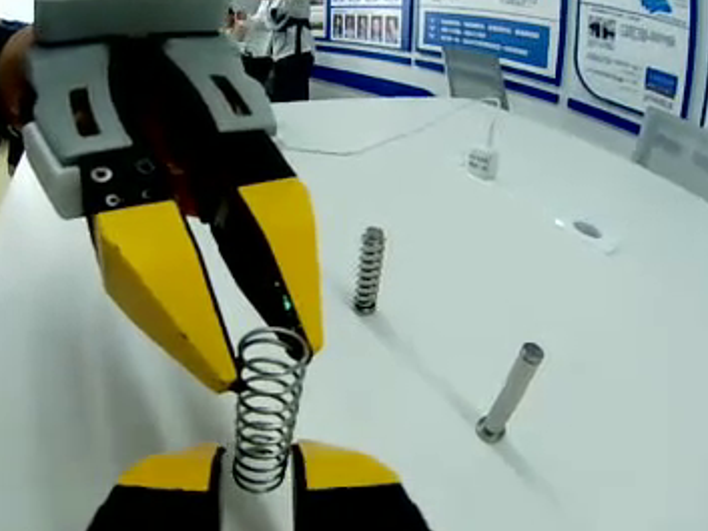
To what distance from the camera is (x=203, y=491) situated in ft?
0.255

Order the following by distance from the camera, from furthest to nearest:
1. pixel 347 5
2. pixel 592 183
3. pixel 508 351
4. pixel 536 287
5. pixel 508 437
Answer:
pixel 347 5
pixel 592 183
pixel 536 287
pixel 508 351
pixel 508 437

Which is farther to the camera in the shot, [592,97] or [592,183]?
[592,97]

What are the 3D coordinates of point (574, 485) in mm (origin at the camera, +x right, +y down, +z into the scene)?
(119, 111, 175)

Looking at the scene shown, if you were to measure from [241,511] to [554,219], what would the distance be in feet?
1.443

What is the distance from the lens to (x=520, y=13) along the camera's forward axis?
1.961 metres

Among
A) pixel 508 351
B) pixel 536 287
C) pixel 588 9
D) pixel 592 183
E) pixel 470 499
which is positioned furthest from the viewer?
pixel 588 9

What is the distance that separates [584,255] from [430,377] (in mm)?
258

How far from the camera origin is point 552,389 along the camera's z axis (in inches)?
9.18

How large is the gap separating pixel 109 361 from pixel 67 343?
36 mm

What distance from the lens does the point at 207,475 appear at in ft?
0.277

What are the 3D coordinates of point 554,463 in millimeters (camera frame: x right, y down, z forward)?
(110, 102, 187)

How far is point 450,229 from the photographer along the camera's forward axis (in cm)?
40.3

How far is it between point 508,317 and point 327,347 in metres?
0.136

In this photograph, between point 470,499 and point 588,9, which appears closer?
point 470,499

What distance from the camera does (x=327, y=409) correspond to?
0.208 m

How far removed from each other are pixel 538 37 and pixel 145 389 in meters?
2.474

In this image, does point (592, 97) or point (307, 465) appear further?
point (592, 97)

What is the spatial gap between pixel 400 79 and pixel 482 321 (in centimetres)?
308.9

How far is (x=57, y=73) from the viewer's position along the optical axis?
0.326ft

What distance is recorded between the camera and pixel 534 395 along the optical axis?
228mm

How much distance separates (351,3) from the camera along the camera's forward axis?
3092 mm

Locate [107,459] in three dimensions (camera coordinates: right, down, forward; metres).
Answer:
(-0.108, 0.093, 0.156)
